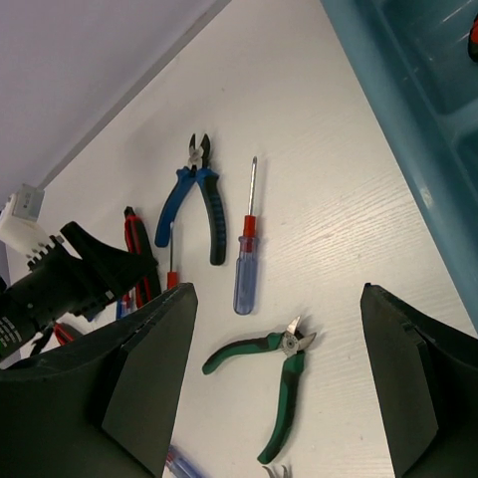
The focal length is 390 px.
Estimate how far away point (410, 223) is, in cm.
31.5
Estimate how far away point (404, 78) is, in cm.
24.8
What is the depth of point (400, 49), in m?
0.27
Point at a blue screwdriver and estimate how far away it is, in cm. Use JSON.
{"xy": [247, 259], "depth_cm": 40.1}
